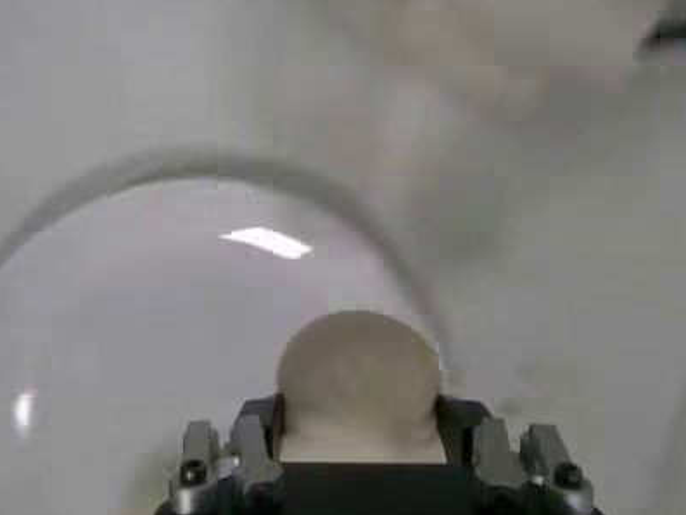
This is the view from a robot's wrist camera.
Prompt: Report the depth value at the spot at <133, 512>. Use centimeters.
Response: 35.5 cm

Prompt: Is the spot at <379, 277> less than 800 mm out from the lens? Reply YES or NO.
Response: YES

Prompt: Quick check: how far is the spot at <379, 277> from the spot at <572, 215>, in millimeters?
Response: 162 mm

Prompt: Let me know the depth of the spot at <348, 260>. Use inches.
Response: 14.7 in

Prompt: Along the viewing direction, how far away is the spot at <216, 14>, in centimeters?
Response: 36.9 cm

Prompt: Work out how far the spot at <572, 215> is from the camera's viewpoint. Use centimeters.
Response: 42.8 cm

